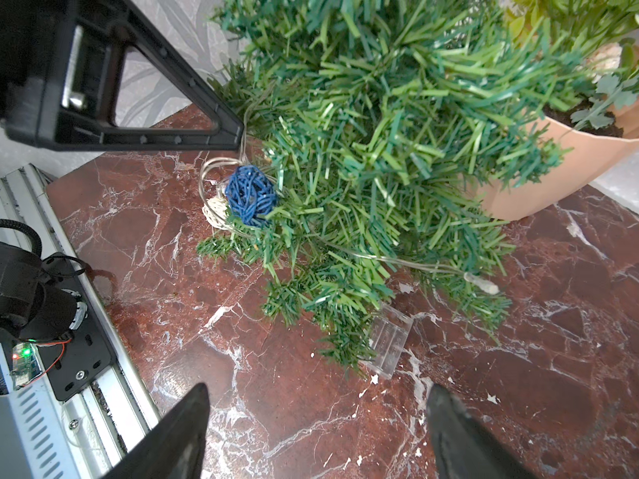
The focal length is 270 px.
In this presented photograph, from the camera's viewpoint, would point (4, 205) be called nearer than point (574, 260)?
No

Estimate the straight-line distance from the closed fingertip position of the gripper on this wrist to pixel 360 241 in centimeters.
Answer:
8.1

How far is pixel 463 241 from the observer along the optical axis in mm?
156

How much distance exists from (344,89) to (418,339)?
1.072ft

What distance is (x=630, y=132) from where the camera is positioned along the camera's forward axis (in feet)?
1.11

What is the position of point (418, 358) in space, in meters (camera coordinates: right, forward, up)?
(0.129, 0.351, -0.145)

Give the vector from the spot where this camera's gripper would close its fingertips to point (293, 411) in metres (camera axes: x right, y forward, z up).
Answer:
(-0.031, 0.229, -0.143)

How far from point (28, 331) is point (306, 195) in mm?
388

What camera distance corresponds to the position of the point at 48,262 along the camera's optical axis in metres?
0.40

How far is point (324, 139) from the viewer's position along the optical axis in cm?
12.9

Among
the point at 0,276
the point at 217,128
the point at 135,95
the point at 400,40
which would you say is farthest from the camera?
the point at 135,95

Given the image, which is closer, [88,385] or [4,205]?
[88,385]

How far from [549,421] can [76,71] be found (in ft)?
1.63

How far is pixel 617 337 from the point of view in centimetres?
36.2

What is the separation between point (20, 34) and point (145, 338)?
359 mm

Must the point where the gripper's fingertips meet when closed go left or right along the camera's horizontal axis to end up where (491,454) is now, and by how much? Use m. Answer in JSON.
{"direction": "right", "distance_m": 0.041}

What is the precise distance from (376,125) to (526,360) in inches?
15.11

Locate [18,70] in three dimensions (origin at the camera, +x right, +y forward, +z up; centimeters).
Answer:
(-10.1, 8.9, 5.3)

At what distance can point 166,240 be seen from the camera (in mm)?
424

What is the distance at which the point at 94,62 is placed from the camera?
0.10 metres

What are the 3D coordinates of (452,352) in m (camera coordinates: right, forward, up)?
(0.174, 0.354, -0.138)

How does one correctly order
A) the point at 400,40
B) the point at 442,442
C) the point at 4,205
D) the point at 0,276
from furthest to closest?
the point at 4,205 > the point at 0,276 > the point at 400,40 > the point at 442,442

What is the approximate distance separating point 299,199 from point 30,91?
0.351 ft

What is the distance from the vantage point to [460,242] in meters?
0.16

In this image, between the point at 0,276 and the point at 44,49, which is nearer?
the point at 44,49

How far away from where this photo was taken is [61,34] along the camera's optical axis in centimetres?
9.2

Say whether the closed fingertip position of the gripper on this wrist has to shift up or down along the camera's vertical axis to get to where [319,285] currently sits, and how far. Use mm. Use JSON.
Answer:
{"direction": "up", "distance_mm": 24}
